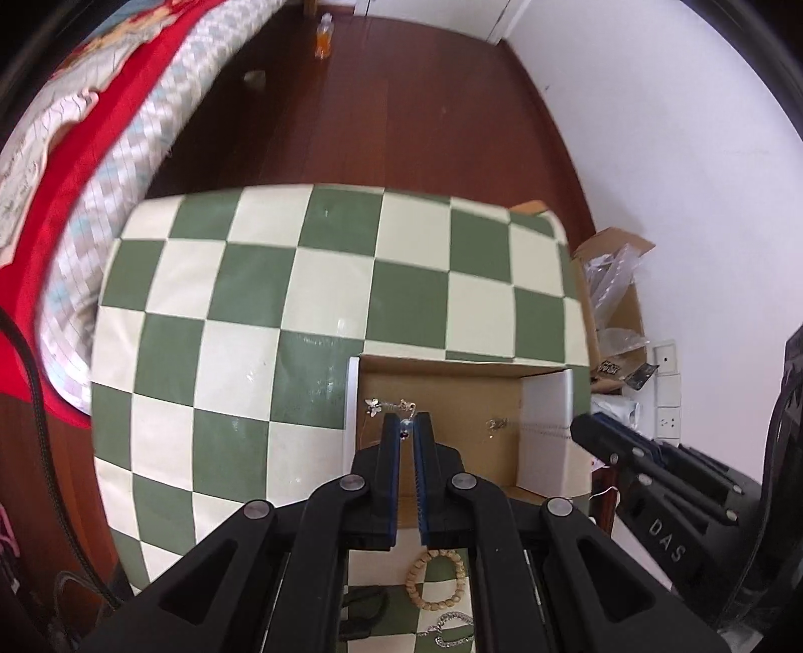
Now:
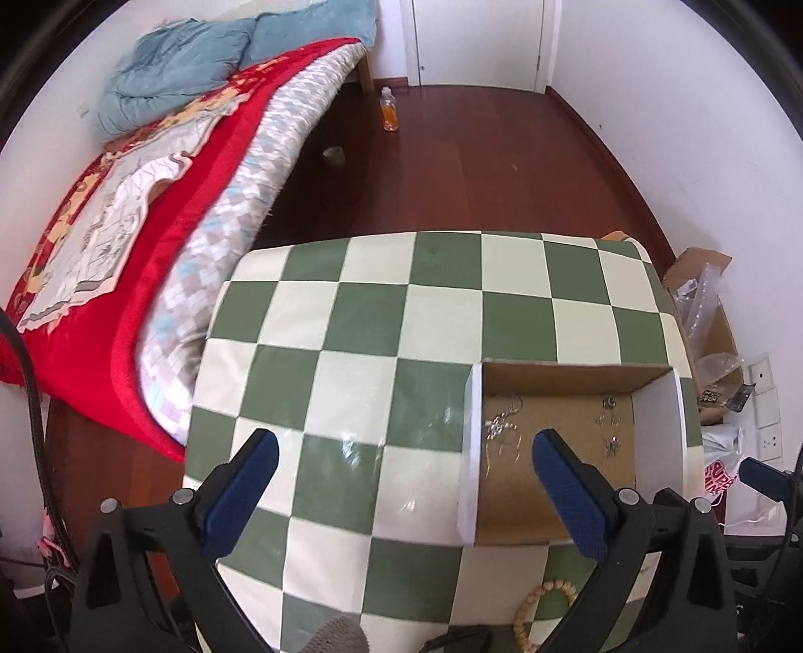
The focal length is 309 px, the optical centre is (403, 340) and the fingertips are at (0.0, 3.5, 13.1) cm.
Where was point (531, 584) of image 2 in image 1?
[417, 551]
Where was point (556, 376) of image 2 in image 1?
[439, 367]
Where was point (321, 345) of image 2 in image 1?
[206, 314]
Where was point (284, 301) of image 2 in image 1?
[171, 262]
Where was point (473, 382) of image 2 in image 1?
[349, 370]
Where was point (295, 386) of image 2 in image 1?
[182, 358]
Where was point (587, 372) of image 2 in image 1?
[473, 367]
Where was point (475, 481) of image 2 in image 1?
[350, 461]
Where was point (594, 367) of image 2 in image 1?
[480, 364]
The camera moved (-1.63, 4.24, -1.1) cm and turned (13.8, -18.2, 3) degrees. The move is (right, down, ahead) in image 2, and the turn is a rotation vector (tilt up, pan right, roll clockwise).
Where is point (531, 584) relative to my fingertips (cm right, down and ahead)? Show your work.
In image 1: (417, 551)
Lens distortion: too large to triangulate
Depth ~ 18.5 cm
Right of the camera ~ 11.0 cm
Down from the camera ~ 20.9 cm
Offset = (right, down, depth) - fingertips = (11.0, 20.9, 18.5) - (0.0, 3.5, 13.1) = (11.0, 17.4, 5.4) cm
Between the fingers? no
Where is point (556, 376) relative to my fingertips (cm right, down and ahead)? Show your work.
In image 1: (439, 367)
Lens distortion: small
Without the rotation = (439, 367) rotated by (-13.8, 18.2, -3) degrees = (556, 447)
Disparity in y = 447 - 376 = 71 px
Pixels from centre = 447 - 340 = 107 px
Depth = (focal length * move down - pixels from centre * move ahead) / disparity = (309 * 4.24 - 107 * (-1.1)) / 71 = (1310.16 - (-117.7)) / 71 = 1427.86 / 71 = 20.1 cm
Right of the camera ~ 11.0 cm
Down from the camera ~ 2.6 cm
Offset = (right, down, depth) - fingertips = (11.0, 2.6, 20.1) - (0.0, 3.5, 13.1) = (11.0, -0.9, 7.0) cm
Between the fingers? no
